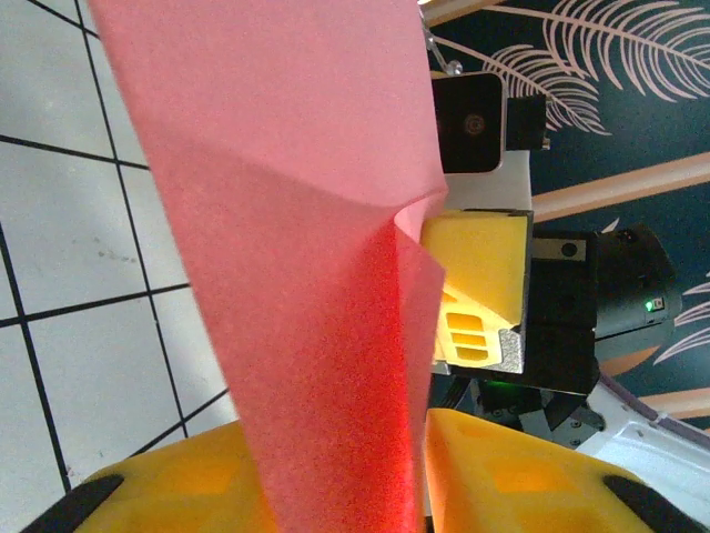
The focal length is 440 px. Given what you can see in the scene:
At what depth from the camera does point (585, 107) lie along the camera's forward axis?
66.4 cm

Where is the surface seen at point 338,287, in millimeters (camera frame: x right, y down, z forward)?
(-2, 3, 69)

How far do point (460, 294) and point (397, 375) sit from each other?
48 millimetres

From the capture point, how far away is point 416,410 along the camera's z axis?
0.08 meters

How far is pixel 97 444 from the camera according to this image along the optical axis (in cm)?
25.5

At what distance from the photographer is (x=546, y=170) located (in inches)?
26.98

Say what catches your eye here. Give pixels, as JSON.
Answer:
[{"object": "pink paper", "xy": [300, 222]}]

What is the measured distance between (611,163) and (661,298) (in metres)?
0.52

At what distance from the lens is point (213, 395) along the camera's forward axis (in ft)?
1.23

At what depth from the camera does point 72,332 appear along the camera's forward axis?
0.839ft

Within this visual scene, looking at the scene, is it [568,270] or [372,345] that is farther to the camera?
[568,270]

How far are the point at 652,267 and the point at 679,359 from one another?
55.3 centimetres

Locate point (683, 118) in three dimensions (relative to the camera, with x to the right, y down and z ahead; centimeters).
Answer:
(48.1, -21.9, 63.1)

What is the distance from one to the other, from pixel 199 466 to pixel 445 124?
168 mm

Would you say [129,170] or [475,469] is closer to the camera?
[475,469]

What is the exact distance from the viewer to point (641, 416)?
1.018 feet

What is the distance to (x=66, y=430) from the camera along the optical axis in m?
0.24

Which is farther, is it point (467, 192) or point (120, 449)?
point (120, 449)
